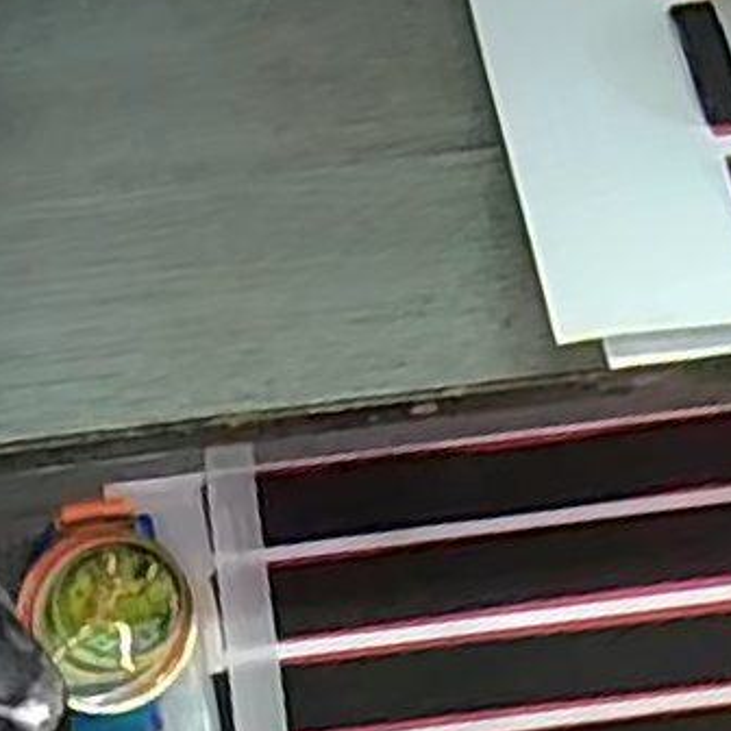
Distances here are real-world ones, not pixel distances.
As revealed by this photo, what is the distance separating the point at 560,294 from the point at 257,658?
12.47 inches

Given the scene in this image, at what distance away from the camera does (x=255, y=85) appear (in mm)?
278

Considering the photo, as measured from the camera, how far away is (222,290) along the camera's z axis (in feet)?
0.860

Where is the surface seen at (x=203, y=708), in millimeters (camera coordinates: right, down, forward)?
(-58, 122, 517)

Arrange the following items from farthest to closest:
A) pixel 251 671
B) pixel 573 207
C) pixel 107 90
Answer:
1. pixel 251 671
2. pixel 107 90
3. pixel 573 207

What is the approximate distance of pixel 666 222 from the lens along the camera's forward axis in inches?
9.79

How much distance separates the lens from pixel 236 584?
0.530 meters

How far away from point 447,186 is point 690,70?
1.93 inches

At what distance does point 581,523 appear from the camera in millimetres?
621

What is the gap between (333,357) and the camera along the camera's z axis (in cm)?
25.9

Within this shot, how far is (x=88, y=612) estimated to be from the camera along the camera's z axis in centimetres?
51.5

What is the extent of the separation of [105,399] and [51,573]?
0.276 meters

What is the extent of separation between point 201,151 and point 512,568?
386 mm

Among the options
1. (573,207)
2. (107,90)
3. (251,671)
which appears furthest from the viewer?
(251,671)

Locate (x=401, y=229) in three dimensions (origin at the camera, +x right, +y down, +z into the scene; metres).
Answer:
(0.007, -0.026, 0.269)

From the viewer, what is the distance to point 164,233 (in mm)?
266

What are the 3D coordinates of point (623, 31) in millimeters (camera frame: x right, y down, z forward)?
(48, -62, 266)

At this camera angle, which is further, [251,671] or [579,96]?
[251,671]

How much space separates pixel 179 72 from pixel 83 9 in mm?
25

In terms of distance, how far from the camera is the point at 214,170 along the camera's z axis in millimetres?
271

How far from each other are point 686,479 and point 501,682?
0.394ft

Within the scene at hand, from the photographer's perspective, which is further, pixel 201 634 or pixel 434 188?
pixel 201 634

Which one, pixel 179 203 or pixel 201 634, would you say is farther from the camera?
pixel 201 634
